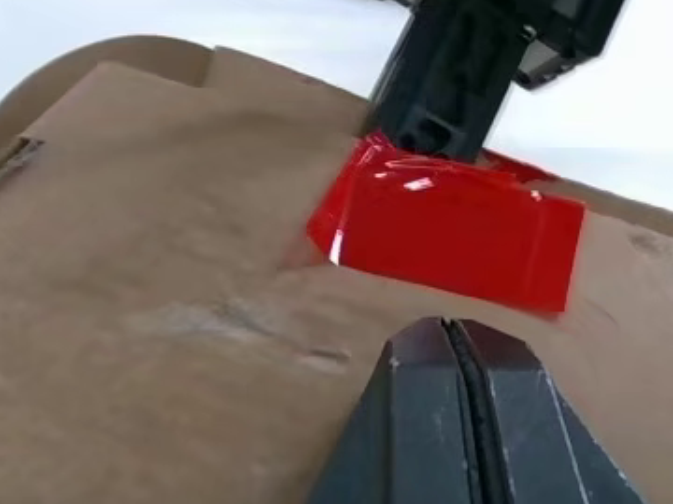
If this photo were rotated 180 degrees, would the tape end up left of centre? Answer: yes
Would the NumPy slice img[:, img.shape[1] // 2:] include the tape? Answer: yes
